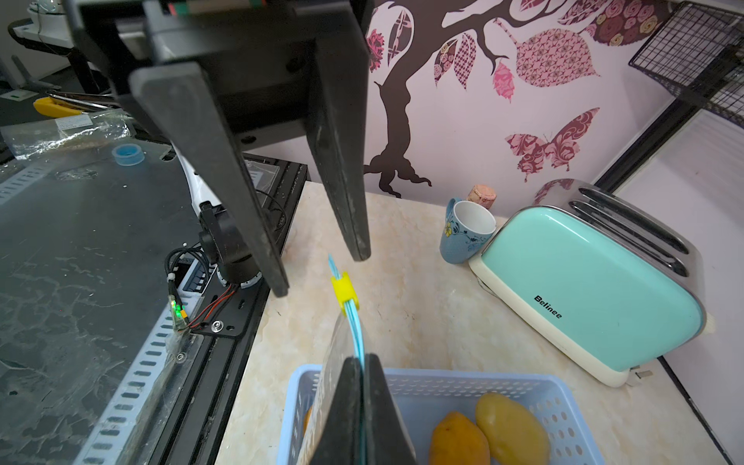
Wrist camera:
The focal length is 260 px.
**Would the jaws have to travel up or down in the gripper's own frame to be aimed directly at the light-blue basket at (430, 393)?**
Down

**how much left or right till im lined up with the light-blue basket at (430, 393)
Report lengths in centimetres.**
Right by 8.7 cm

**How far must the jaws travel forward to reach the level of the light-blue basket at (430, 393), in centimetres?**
15.1 cm

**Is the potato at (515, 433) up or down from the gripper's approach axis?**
Down

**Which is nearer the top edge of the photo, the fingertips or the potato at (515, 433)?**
The fingertips

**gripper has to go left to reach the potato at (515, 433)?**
No

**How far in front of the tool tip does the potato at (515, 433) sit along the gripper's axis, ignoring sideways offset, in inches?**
4.3 in

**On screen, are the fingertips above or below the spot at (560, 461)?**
Above

